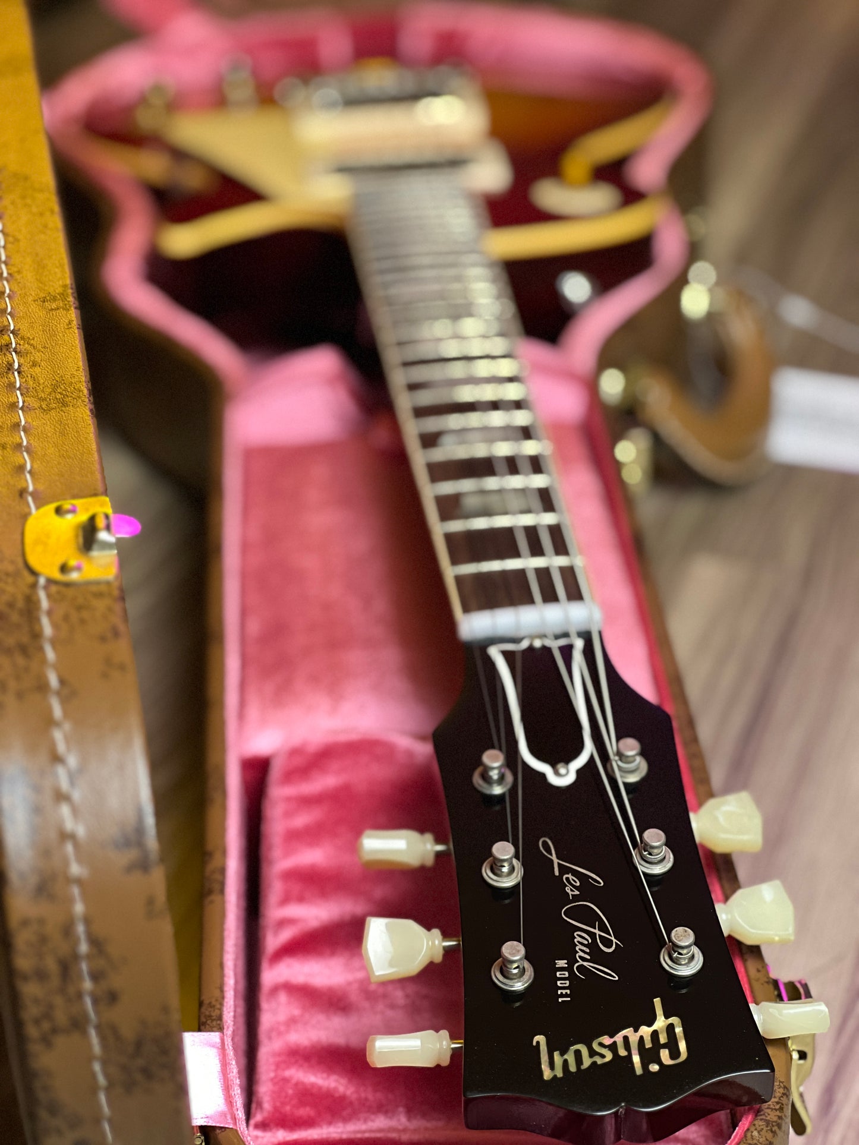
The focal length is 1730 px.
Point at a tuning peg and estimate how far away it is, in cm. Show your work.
Pixel: (401, 948)
Endpoints: (363, 950), (458, 942)
Size in the image = sqrt((458 - 363)**2 + (950 - 942)**2) = 95 px
Physical size ~ 3.1 cm
Depth = focal length * physical size / size in the image = 1730 * 3.1 / 95 = 56.5 cm
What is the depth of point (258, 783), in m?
0.670
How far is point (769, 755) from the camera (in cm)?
72.6
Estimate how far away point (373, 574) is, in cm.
73.6
